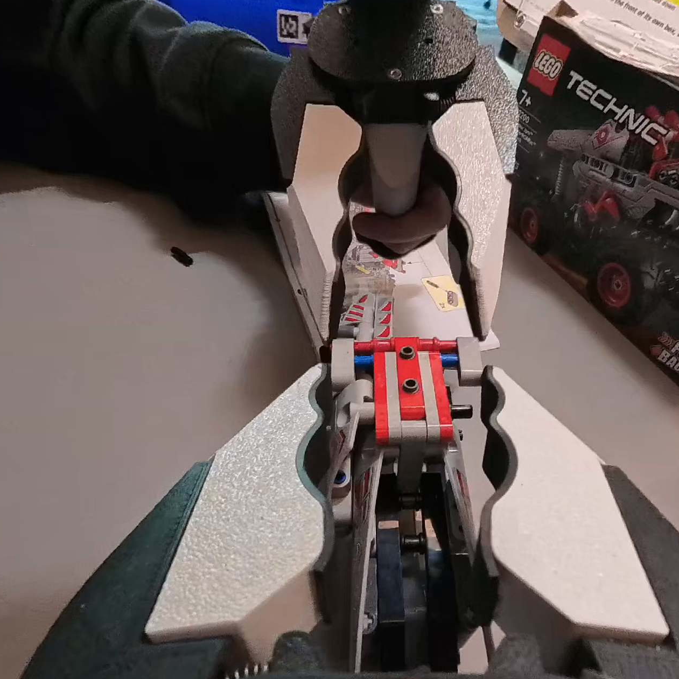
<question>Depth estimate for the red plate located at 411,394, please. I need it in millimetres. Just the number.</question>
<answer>141</answer>
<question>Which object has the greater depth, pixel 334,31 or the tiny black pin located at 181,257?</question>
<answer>tiny black pin located at 181,257</answer>
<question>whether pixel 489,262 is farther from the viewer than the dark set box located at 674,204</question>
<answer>No.</answer>
